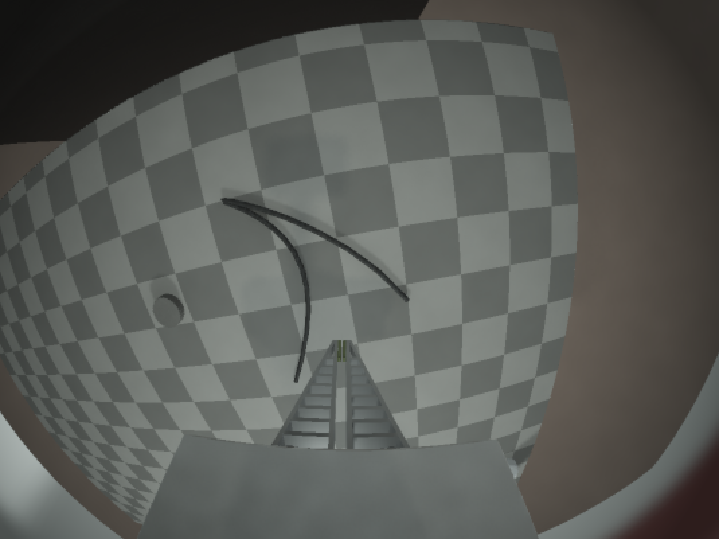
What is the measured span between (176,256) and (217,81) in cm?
18.0

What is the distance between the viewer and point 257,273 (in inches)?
11.19

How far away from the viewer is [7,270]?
0.810ft

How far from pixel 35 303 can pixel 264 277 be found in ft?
1.36

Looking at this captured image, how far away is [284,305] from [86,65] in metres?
0.66

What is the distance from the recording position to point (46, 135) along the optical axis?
0.46 meters

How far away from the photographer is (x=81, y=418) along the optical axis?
0.35 m

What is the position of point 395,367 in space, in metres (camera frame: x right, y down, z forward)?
(0.042, 0.112, 0.330)

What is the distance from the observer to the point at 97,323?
0.948 feet

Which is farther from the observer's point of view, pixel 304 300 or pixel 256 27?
pixel 256 27

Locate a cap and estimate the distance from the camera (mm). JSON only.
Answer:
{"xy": [168, 311], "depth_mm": 278}

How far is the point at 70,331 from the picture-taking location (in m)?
0.29

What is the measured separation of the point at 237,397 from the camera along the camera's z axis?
1.095 feet

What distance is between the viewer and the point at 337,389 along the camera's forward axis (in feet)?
1.10

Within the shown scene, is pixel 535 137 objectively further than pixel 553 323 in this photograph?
No

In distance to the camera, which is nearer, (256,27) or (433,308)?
(433,308)

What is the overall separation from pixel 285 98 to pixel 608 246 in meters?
1.59

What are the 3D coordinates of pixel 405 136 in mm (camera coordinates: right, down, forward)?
(42, -120, 252)
